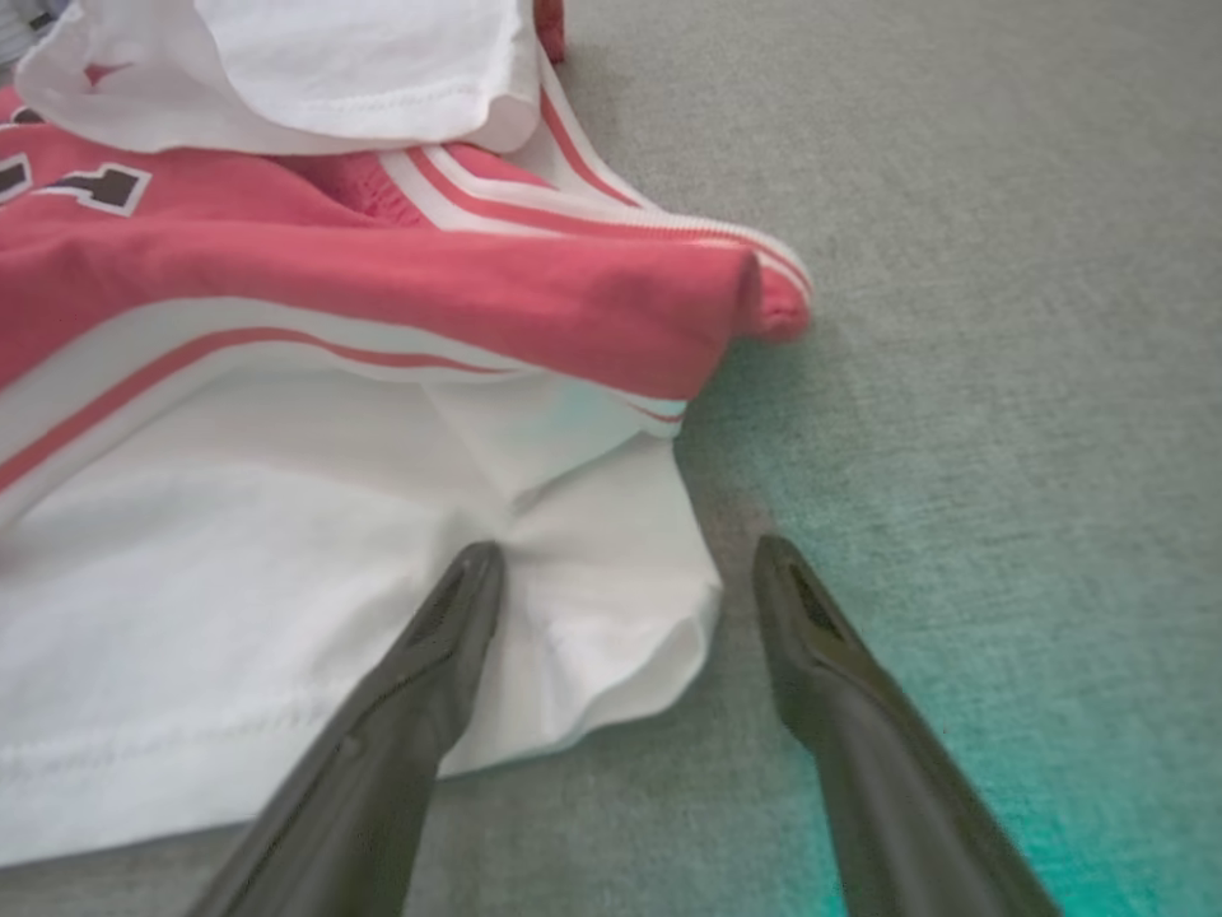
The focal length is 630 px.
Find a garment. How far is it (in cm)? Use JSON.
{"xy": [162, 74], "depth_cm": 13.7}
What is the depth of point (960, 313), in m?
0.119
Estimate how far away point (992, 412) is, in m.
0.107
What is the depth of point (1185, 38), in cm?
17.5
